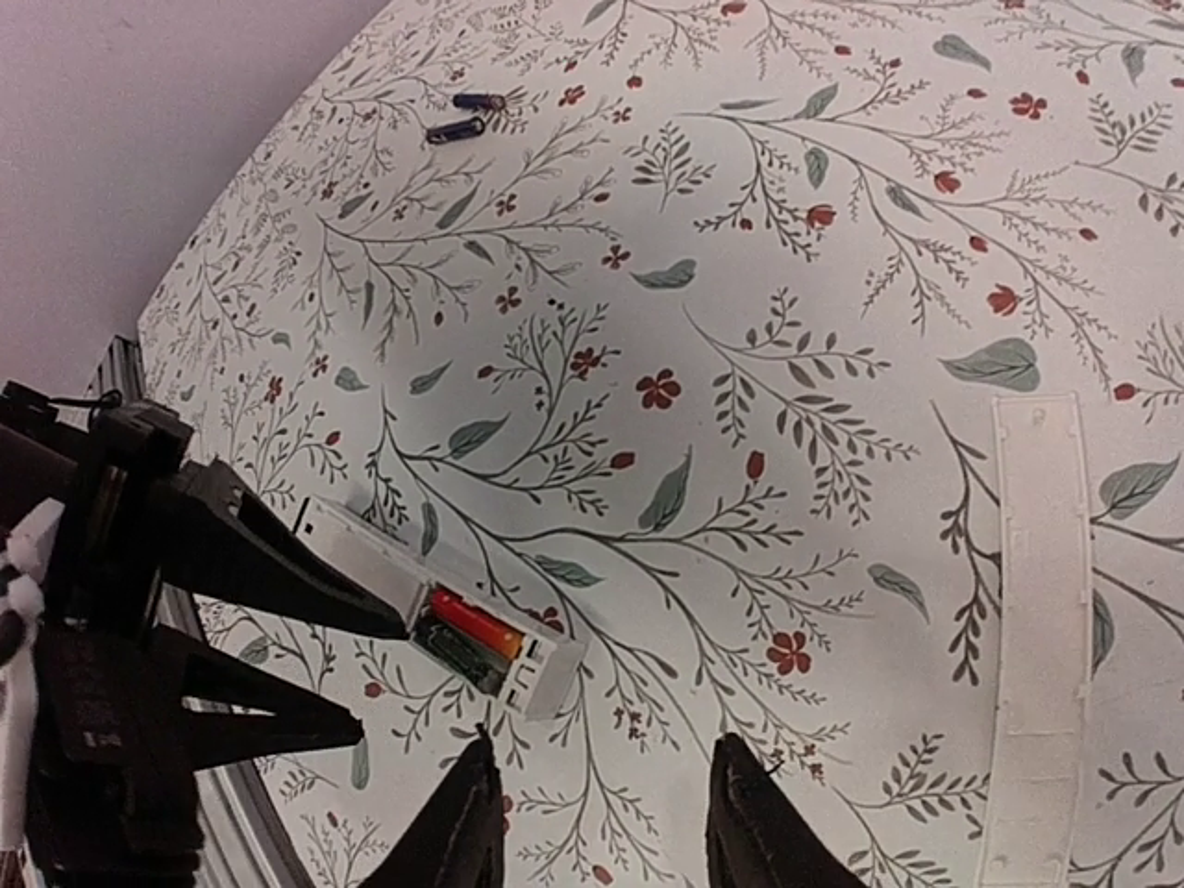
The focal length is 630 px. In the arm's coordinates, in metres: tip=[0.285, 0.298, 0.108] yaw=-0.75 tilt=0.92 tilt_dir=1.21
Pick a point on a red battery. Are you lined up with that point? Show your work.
Red battery: pixel (467, 618)
Going straight down, the gripper lands at: (754, 718)
Offset right in the picture ~ -0.092 m
Offset up in the picture ~ 0.037 m
Picture right, in the arm's axes = (cos(yaw), sin(yaw)) = (cos(-0.75), sin(-0.75)) = (0.732, -0.682)
Picture up, in the arm's axes = (-sin(yaw), cos(yaw)) = (0.682, 0.732)
Move = offset right * picture right + offset up * picture up = -0.092 * (0.732, -0.682) + 0.037 * (0.682, 0.732) = (-0.042, 0.090) m
Goal = tip + move = (0.285, 0.298) + (-0.042, 0.090) = (0.243, 0.388) m
Length of the move = sqrt((-0.042)**2 + 0.090**2) = 0.099 m
Lined up (within 0.02 m)? 0.099 >= 0.02, so no
